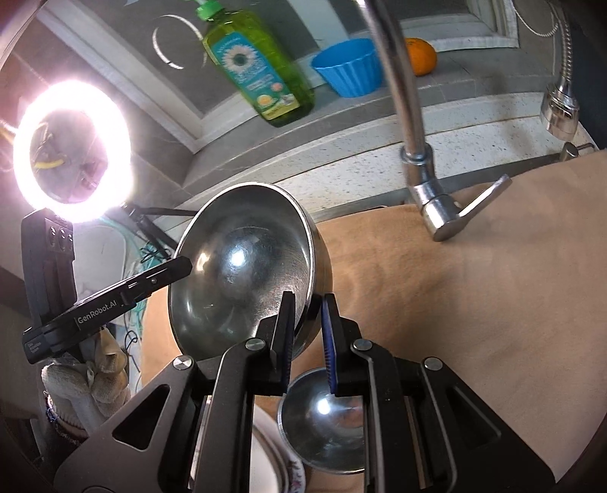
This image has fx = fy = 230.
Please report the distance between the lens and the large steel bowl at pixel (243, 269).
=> About 18.7 cm
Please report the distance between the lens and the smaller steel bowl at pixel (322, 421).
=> About 18.0 cm
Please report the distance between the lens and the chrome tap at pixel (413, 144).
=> About 18.2 cm
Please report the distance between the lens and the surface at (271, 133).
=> About 36.9 cm
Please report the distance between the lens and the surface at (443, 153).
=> About 29.1 cm
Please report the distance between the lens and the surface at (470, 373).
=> About 15.0 cm
